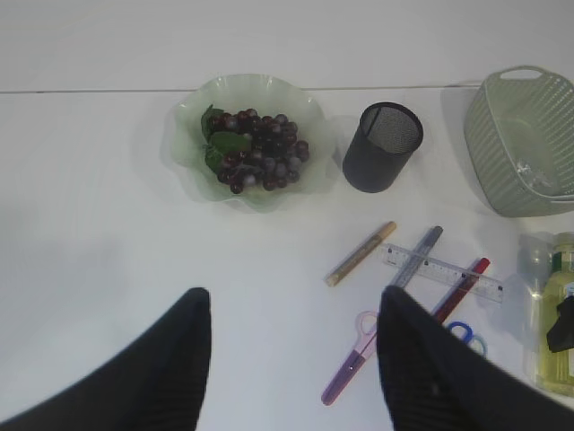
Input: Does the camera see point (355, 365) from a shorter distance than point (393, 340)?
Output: No
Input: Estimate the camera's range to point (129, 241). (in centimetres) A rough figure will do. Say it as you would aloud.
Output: Fifty-five centimetres
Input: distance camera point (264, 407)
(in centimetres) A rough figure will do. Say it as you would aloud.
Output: Forty-nine centimetres
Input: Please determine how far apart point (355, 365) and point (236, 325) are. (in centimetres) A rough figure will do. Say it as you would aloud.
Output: Fifteen centimetres
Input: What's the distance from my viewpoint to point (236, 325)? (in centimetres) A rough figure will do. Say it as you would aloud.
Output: Fifty-two centimetres
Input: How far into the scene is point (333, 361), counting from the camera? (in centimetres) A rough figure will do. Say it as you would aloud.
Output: Fifty-two centimetres
